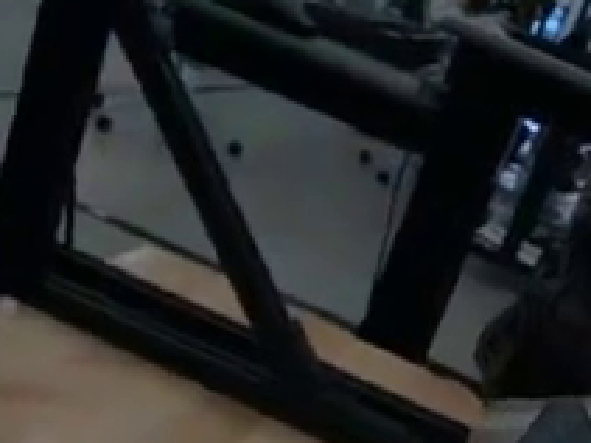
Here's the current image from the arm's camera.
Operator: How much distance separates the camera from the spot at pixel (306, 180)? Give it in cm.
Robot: 403.9 cm
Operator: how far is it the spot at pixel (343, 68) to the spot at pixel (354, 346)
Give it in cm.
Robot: 35.7 cm
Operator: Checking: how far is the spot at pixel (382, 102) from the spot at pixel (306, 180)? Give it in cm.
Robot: 305.3 cm
